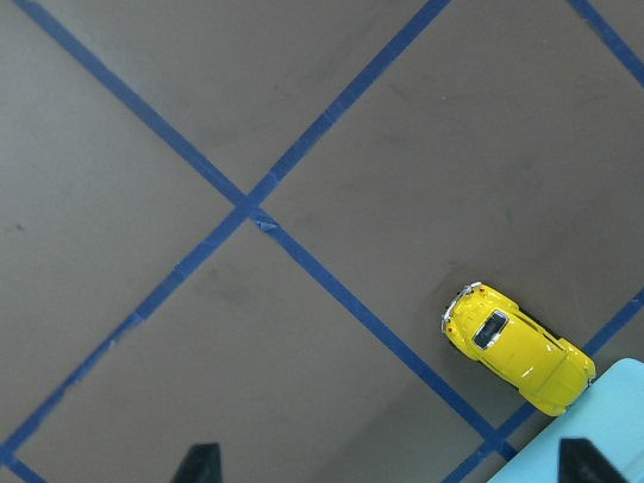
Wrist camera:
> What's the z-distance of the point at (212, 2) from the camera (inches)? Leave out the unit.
13.4
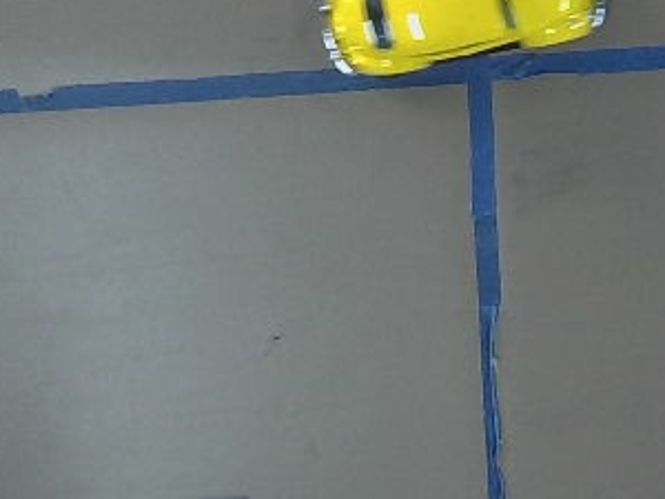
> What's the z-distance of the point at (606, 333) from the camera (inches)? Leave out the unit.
17.4
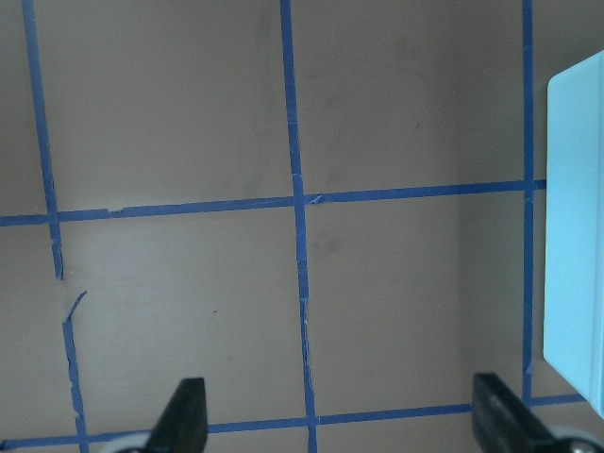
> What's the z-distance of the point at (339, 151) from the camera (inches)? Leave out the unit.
17.2
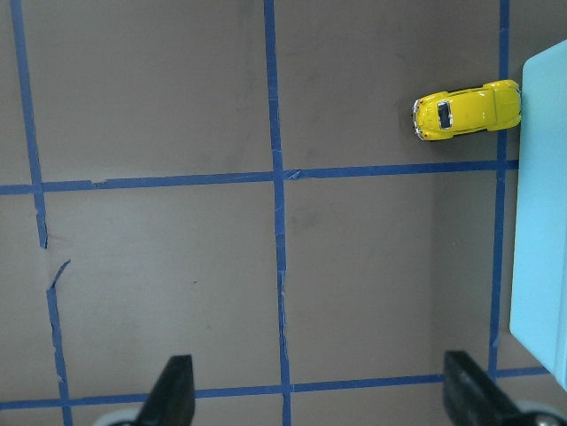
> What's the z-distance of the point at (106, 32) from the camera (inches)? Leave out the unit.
15.6
